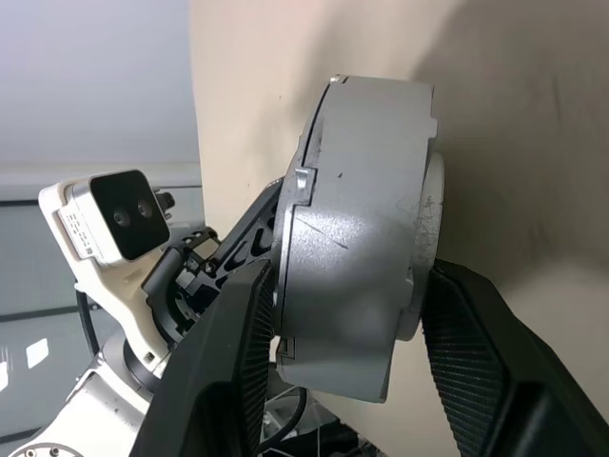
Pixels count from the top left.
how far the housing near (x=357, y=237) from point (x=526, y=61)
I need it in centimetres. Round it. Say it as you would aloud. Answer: eight centimetres
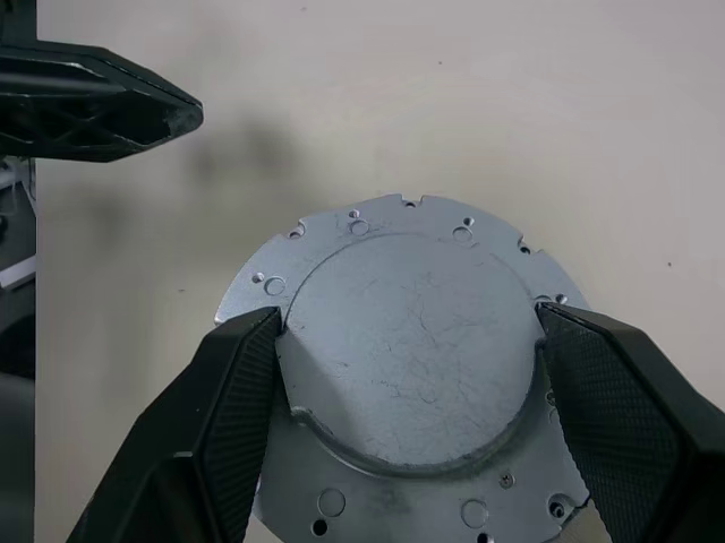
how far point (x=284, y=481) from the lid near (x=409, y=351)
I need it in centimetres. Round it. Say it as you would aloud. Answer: three centimetres
